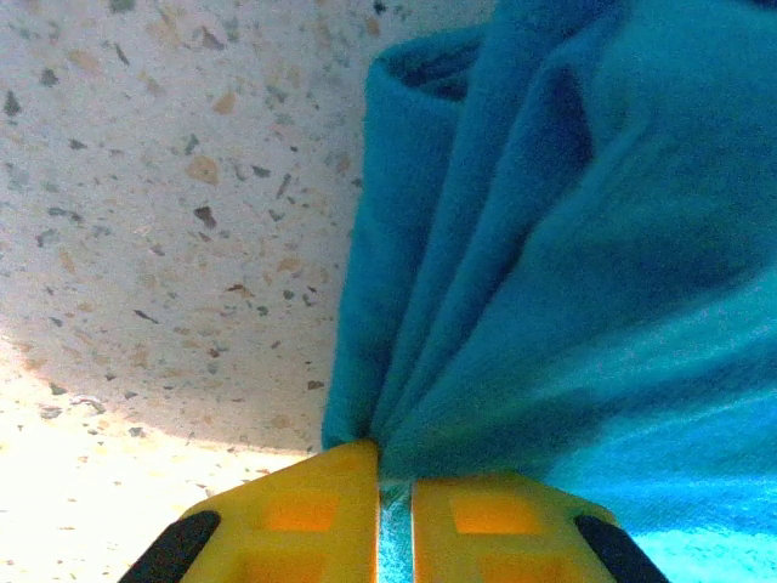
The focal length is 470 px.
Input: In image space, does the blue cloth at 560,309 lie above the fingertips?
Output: yes
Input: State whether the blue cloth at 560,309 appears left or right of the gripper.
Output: right
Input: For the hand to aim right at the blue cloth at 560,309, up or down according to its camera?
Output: up
